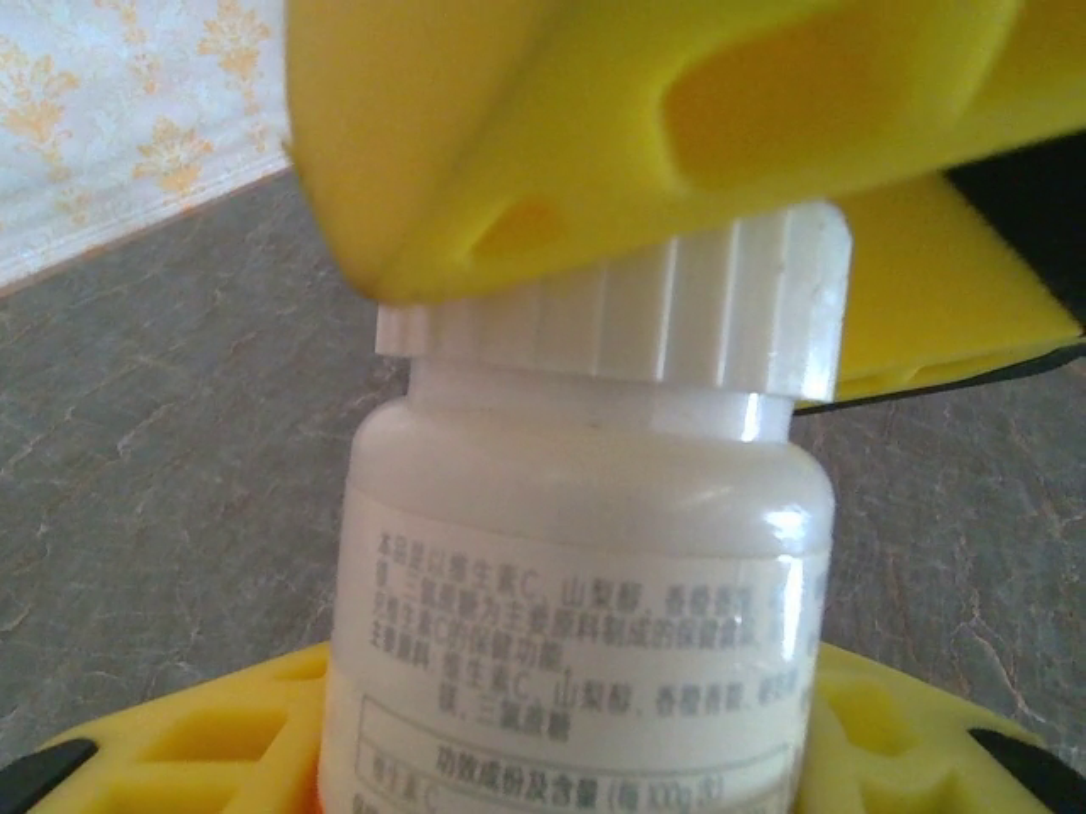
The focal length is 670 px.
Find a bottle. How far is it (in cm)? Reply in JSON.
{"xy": [577, 560], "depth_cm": 5.1}
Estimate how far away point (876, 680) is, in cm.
6.9
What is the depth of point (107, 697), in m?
0.25
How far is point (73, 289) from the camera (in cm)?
40.4
